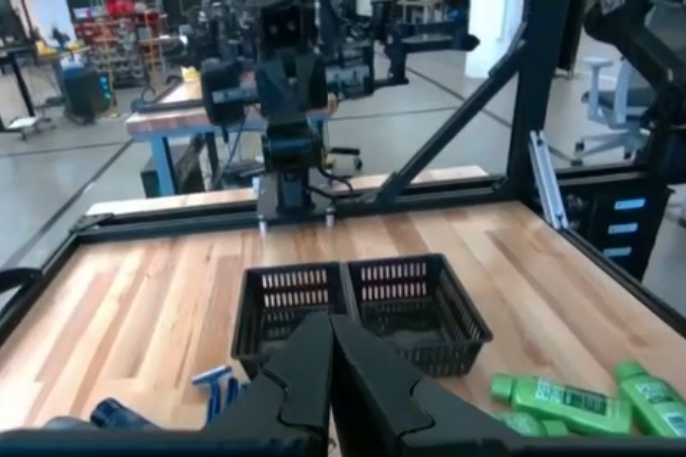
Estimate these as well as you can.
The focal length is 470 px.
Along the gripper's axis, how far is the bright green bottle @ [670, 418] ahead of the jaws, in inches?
about 7.1 in
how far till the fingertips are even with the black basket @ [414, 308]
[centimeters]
about 38.2 cm
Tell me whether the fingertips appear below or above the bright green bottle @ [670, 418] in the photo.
above
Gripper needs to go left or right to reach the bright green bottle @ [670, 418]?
right
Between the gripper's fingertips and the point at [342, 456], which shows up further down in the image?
the point at [342, 456]
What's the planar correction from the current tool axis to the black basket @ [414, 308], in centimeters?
right 13.6 cm, down 17.4 cm
